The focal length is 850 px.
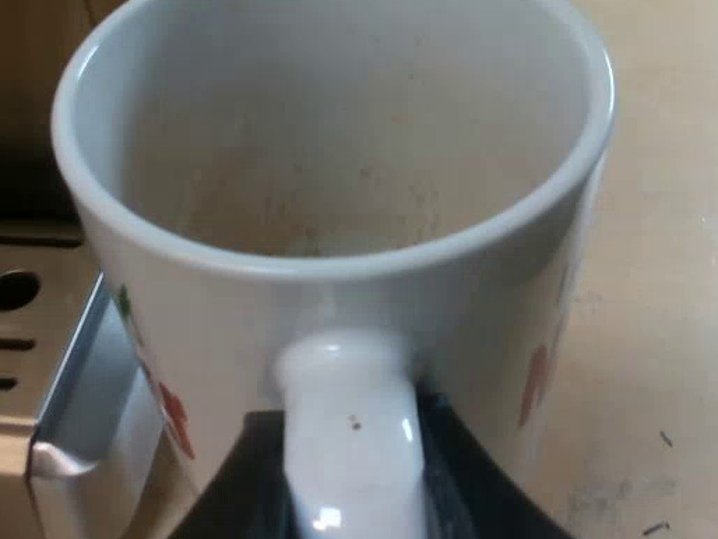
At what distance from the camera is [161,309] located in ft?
0.38

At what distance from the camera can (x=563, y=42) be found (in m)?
0.14

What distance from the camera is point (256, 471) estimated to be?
0.09 metres

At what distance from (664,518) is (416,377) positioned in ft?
0.71

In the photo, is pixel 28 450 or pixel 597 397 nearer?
pixel 28 450

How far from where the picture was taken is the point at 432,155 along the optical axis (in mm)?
174

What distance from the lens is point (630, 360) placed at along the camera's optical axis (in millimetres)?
345

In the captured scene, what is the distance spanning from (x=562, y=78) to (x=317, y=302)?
0.06m

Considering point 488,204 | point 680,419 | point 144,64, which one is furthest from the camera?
point 680,419

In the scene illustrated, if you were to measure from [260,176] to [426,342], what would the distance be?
2.93 inches

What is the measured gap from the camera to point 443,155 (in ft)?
0.56

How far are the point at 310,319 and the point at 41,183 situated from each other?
0.27m

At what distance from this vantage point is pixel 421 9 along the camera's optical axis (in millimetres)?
155

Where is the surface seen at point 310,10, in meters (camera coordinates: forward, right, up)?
(0.158, -0.009, 0.048)

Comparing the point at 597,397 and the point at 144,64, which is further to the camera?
the point at 597,397

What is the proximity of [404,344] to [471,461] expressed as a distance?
0.079 ft

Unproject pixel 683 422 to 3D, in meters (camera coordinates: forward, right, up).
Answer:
(0.326, 0.122, -0.057)

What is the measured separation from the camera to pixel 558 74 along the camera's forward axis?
0.458 feet

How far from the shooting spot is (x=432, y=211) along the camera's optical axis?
0.596 ft

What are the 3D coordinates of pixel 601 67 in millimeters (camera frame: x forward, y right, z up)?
(130, 36, 30)

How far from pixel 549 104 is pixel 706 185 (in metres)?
0.30

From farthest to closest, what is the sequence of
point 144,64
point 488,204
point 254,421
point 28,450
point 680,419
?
point 680,419, point 28,450, point 488,204, point 144,64, point 254,421

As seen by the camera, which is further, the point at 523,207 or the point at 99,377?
the point at 99,377
